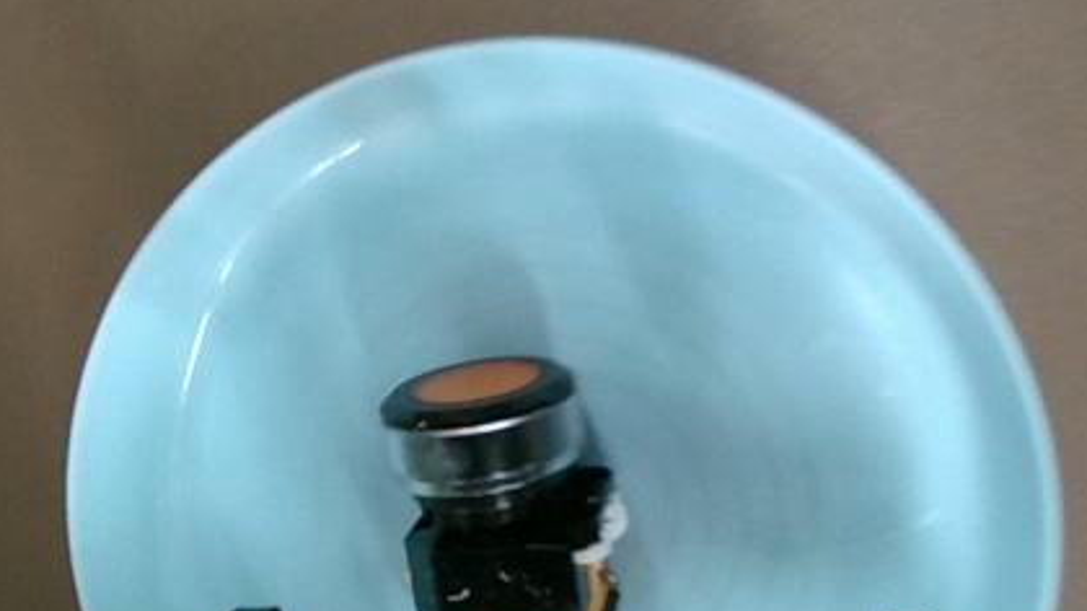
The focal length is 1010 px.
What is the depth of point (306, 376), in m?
0.198
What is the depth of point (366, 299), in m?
0.194
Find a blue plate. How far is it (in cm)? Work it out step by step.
Location: (808, 387)
Edge pixels: (71, 466), (1052, 466)
Size in pixels = 1052 - 71 = 981 px
Physical size ≈ 18.1 cm
Depth = focal length × physical size / size in pixels = 1010 × 18.1 / 981 = 18.6 cm
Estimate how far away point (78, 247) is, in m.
0.202
